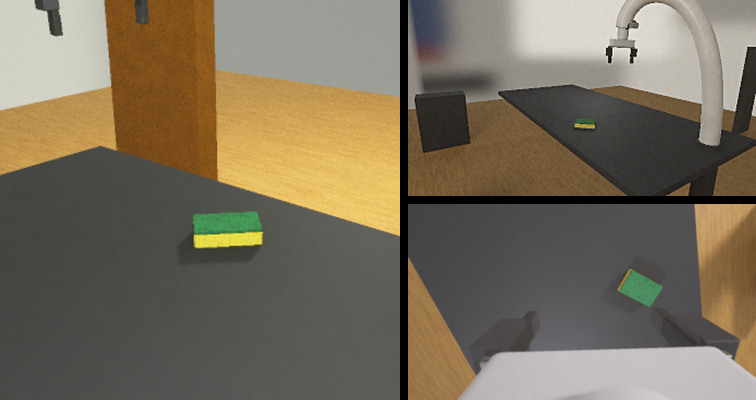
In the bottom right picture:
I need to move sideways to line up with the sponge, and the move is 140 millimeters to the right.
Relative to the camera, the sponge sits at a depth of 452 millimeters.
